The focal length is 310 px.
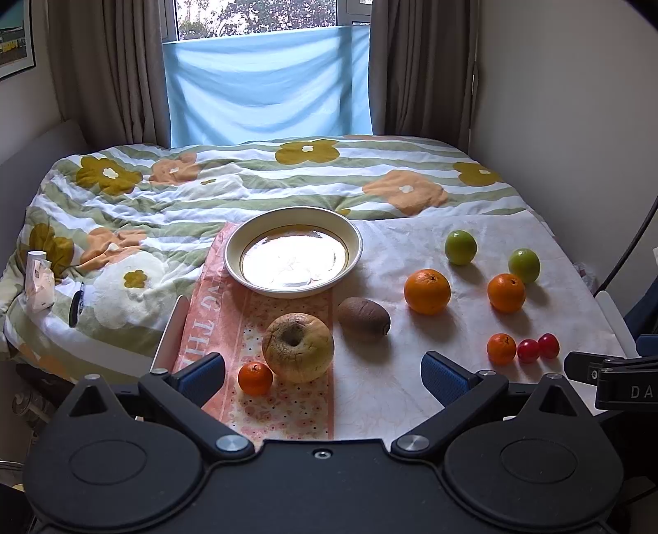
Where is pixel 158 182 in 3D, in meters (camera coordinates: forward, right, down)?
(1.099, -0.683, -0.429)

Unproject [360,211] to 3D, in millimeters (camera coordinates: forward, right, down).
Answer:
(866, 109, -215)

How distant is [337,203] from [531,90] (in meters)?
0.989

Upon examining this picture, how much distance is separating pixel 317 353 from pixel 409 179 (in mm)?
921

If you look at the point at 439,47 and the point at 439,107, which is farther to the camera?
the point at 439,107

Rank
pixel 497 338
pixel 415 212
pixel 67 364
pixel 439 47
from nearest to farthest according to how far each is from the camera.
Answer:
pixel 497 338, pixel 67 364, pixel 415 212, pixel 439 47

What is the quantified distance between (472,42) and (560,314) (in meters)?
1.505

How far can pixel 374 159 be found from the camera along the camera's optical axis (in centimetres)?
114.5

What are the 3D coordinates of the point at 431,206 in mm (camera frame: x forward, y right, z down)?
(934, 354, -260)

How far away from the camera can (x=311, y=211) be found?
1.657 ft

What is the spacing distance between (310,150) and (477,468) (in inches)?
50.95

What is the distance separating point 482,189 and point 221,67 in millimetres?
1412

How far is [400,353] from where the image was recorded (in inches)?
13.53

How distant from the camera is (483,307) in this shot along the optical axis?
38.7 centimetres

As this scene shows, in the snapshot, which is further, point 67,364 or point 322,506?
point 67,364

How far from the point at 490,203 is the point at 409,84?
0.866m

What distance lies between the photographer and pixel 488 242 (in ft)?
1.603

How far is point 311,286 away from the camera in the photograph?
37.1 centimetres

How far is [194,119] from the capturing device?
1.440 meters

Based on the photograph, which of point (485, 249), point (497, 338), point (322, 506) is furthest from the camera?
point (485, 249)

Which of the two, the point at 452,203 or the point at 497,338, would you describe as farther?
the point at 452,203

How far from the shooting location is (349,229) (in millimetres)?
468

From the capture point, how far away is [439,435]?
6.4cm
